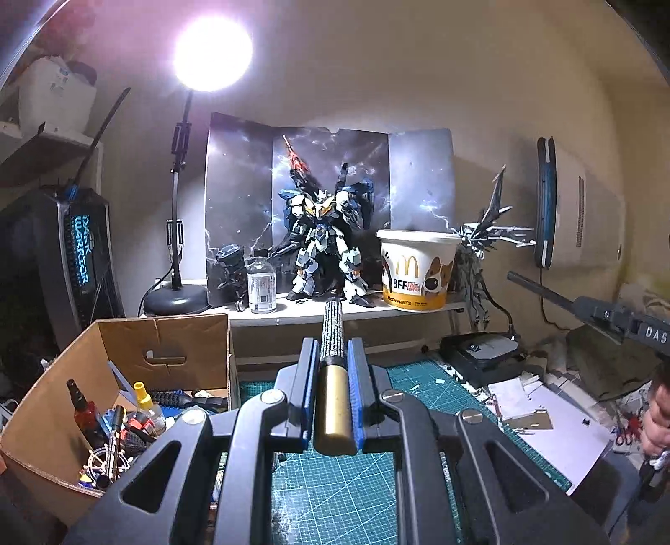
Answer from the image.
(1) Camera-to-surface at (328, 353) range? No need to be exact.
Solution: About 115 mm.
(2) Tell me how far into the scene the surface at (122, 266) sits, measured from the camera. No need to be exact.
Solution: About 489 mm.
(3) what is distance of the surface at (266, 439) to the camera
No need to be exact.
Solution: About 62 mm.
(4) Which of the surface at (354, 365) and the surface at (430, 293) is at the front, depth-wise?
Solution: The surface at (354, 365).
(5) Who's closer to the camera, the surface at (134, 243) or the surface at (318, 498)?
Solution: The surface at (318, 498).
